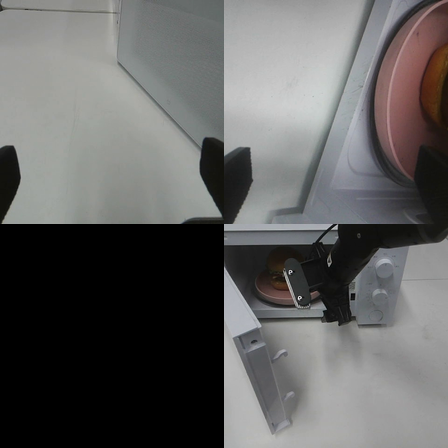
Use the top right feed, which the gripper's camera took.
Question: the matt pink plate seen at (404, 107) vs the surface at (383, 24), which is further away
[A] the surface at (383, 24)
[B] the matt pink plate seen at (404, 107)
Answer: [B]

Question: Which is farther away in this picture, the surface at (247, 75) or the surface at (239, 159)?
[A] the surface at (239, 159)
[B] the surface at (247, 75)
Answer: [B]

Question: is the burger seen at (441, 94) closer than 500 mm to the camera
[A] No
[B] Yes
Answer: [B]

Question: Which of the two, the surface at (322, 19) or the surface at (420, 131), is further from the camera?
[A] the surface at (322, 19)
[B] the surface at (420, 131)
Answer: [B]

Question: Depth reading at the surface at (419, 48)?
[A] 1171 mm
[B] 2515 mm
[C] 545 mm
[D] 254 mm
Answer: [D]

